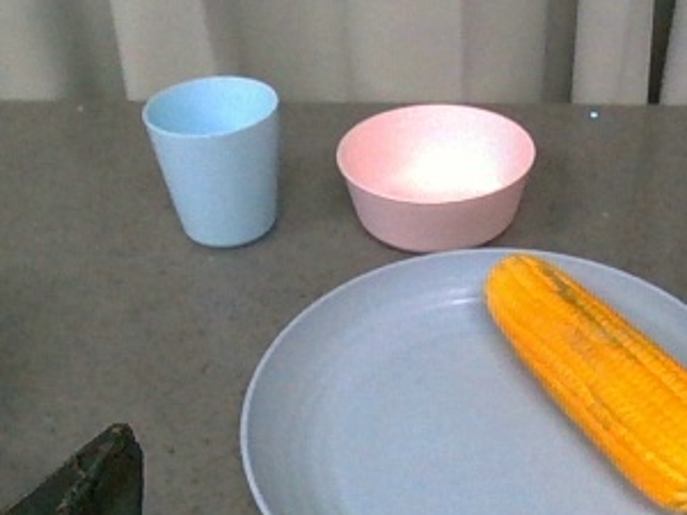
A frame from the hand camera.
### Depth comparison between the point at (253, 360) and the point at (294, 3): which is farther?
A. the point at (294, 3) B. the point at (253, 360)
A

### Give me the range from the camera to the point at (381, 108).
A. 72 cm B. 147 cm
A

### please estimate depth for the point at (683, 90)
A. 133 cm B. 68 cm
B

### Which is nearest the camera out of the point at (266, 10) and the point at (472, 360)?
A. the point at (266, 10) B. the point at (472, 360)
B

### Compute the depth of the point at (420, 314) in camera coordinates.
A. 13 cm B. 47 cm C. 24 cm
B

